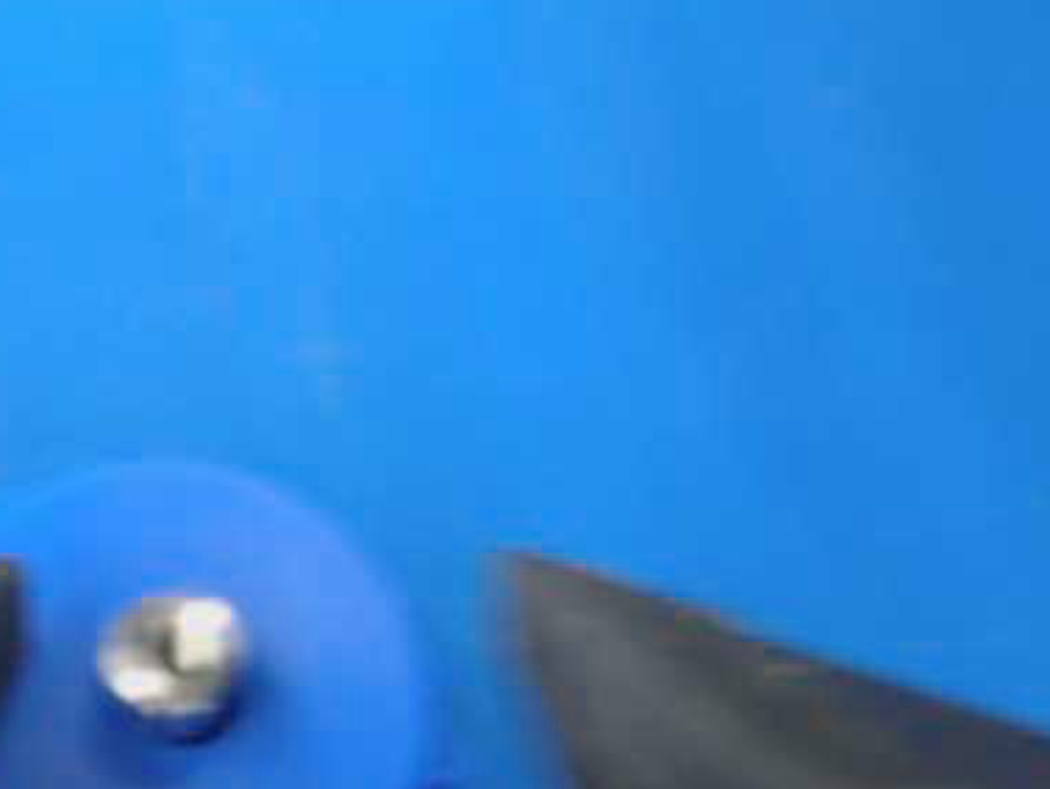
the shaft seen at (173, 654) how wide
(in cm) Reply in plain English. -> To grasp the shaft seen at (173, 654), the gripper must open about 1.3 cm.
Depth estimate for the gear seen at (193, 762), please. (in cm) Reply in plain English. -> Relative to the camera, the gear seen at (193, 762) sits at a depth of 16.5 cm.
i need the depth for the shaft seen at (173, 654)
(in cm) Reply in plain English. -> The camera sees the shaft seen at (173, 654) at a depth of 16.2 cm.
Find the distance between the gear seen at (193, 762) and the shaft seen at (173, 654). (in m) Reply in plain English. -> The distance of the gear seen at (193, 762) from the shaft seen at (173, 654) is about 0.011 m.
